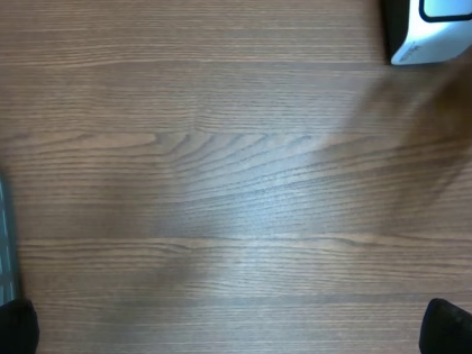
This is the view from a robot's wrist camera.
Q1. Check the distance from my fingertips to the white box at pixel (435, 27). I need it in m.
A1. That's about 0.437 m.

